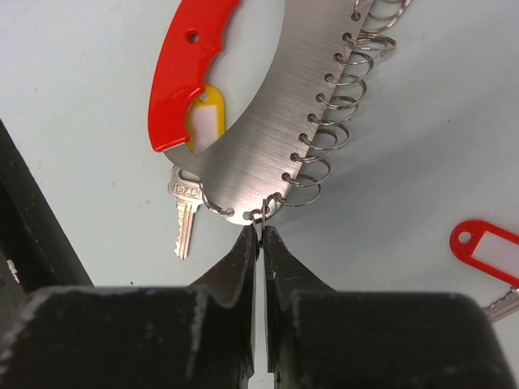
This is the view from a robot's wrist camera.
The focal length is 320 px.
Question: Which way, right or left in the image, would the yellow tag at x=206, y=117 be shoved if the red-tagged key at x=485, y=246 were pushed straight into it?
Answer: left

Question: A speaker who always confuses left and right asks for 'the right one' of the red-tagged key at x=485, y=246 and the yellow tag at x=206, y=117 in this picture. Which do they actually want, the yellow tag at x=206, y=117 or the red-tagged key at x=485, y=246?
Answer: the yellow tag

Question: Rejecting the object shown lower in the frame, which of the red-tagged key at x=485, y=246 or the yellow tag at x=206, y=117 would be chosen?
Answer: the yellow tag

